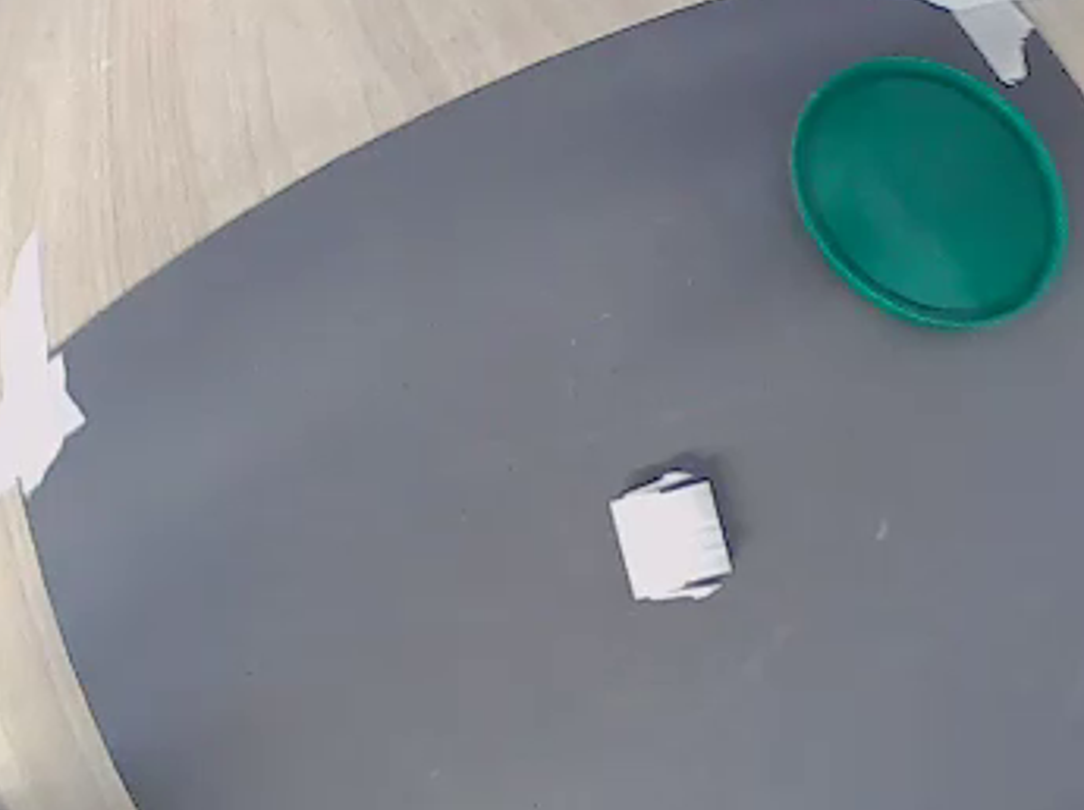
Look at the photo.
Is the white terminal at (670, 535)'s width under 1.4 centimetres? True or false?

false

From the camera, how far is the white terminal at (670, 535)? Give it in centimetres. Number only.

21.3

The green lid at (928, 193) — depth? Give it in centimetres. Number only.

24.2

